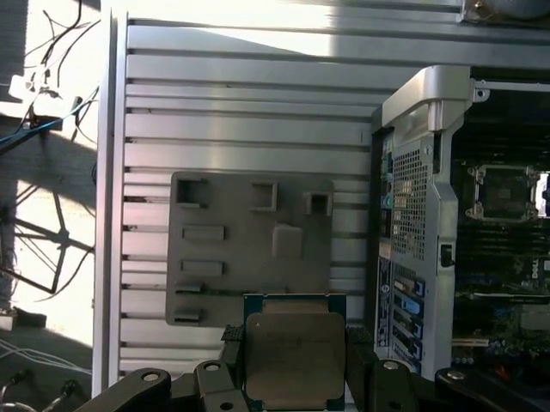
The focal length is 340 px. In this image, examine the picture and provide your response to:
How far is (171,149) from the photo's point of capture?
0.457 metres

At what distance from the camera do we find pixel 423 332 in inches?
12.54

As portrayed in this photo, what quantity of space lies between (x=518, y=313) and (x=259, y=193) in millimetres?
385

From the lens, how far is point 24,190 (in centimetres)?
126.5

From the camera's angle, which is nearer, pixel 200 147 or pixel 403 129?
pixel 403 129

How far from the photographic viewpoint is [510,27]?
1.539 feet

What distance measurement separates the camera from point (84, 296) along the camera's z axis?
1286mm

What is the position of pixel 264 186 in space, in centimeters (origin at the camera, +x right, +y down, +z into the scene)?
(-1.4, -3.1, 45.3)

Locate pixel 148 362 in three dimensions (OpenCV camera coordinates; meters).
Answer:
(-0.174, 0.209, 0.463)

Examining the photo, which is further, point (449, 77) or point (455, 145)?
point (455, 145)

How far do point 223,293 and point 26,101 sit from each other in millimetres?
1231

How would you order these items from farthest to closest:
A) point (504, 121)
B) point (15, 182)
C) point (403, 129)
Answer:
point (15, 182), point (504, 121), point (403, 129)

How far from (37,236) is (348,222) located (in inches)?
50.66

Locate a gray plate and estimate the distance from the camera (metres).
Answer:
(248, 279), 0.457 metres

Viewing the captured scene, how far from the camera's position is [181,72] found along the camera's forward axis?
45.6 centimetres

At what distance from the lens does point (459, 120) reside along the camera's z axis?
1.020ft

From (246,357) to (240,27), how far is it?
1.465ft

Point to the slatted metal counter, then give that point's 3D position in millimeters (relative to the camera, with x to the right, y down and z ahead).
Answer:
(241,128), at (-45, -111, 460)

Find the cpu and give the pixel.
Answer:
[297, 360]

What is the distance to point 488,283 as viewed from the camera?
16.30 inches
